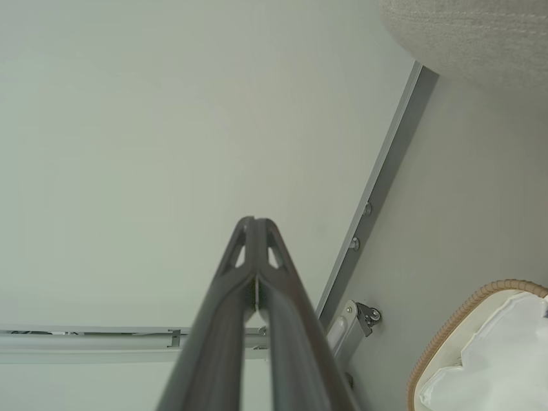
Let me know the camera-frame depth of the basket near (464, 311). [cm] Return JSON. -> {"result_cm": 39.9}
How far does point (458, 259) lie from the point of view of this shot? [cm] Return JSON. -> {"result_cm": 59.4}
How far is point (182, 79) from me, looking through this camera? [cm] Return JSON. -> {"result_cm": 55.2}
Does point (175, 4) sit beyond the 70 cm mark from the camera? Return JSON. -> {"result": false}
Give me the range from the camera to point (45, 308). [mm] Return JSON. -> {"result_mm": 743}
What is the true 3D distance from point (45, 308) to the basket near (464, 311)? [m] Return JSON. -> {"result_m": 0.885}
